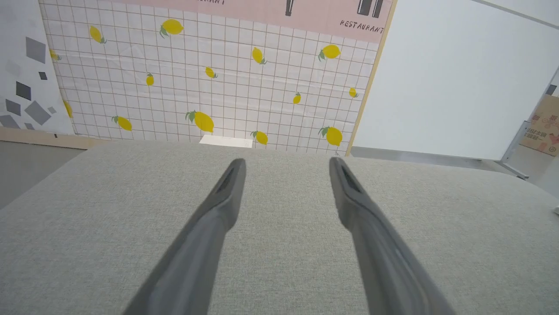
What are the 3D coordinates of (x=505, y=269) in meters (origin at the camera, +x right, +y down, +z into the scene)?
(0.291, 0.153, 0.254)

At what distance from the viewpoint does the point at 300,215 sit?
297mm

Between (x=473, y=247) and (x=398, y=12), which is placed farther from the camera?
(x=398, y=12)

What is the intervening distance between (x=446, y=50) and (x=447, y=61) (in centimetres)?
5.6

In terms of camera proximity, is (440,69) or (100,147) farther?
(440,69)

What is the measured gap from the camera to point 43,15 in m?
0.71

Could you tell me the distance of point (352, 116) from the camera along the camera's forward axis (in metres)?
0.97

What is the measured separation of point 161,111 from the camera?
92.0 cm

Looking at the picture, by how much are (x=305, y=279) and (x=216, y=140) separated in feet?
2.64

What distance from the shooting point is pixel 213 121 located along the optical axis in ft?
3.13

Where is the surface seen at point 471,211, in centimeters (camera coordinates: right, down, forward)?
(32.8, 10.5, 35.1)

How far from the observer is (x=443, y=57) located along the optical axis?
1.04 meters

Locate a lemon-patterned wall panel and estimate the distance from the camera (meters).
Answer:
(196, 87), 0.880 meters

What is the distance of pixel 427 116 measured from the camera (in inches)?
46.51

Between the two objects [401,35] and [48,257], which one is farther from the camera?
[401,35]

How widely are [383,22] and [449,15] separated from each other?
0.44 meters

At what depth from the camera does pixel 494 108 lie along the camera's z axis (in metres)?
1.19

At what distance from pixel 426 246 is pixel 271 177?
0.24m
